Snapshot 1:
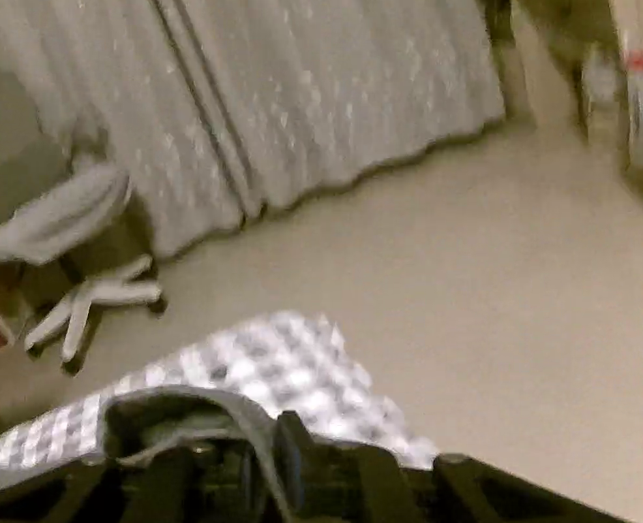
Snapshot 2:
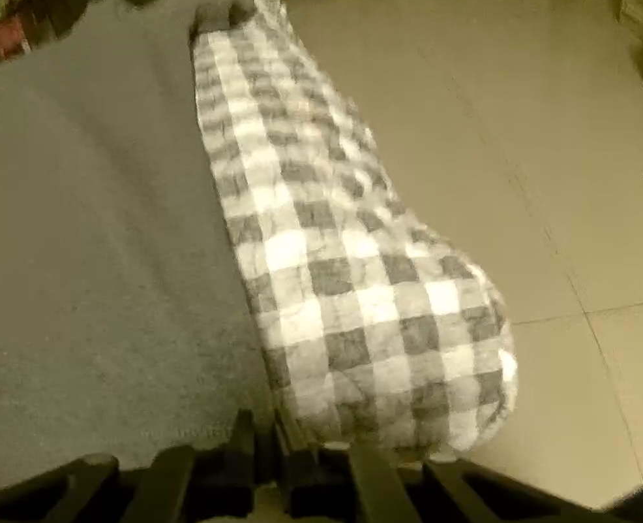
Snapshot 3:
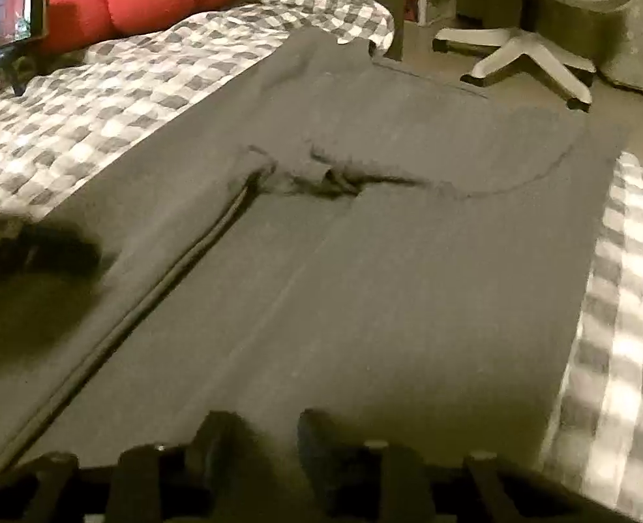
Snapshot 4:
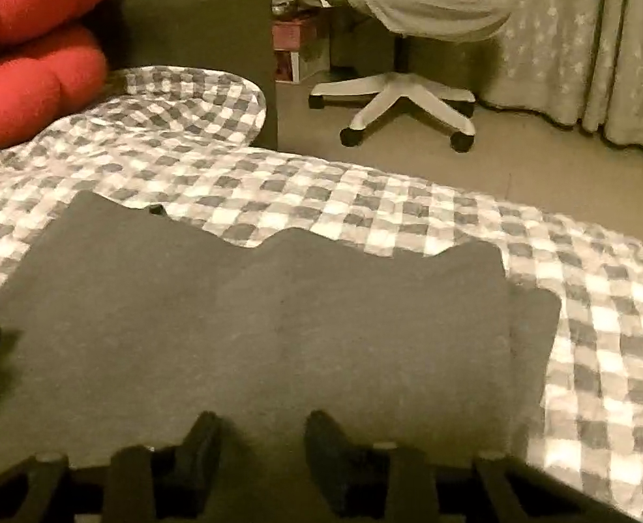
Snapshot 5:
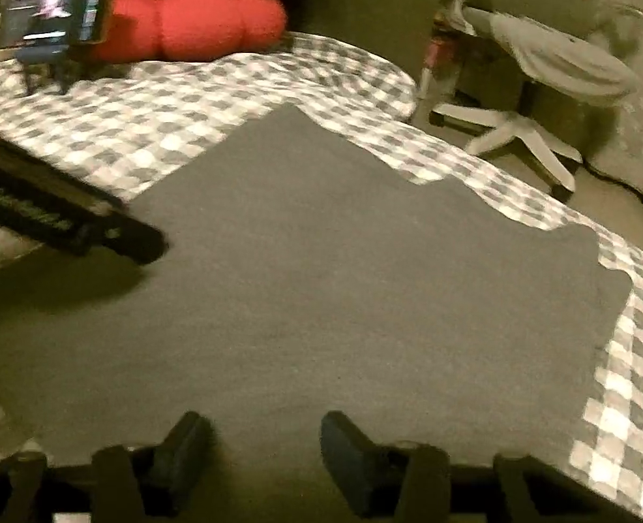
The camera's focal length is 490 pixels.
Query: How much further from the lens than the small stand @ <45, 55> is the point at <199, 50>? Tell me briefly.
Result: 0.4 feet farther.
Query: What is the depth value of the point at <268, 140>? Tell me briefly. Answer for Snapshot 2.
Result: Approximately 0.8 feet.
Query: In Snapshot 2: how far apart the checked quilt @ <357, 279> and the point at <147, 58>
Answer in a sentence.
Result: I get 0.9 feet.
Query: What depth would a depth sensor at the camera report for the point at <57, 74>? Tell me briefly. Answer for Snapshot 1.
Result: About 4.9 feet from the camera.
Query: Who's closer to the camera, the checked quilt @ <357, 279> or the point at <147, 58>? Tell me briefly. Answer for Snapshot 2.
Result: Looks like the checked quilt @ <357, 279>.
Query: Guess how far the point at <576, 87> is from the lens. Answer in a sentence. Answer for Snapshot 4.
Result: The camera is 4.7 feet from the point at <576, 87>.
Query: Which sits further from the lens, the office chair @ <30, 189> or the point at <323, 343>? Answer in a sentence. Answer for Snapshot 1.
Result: The office chair @ <30, 189> is further.
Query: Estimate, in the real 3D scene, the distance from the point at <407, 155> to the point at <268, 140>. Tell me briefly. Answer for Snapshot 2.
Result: Roughly 2.3 feet in a straight line.
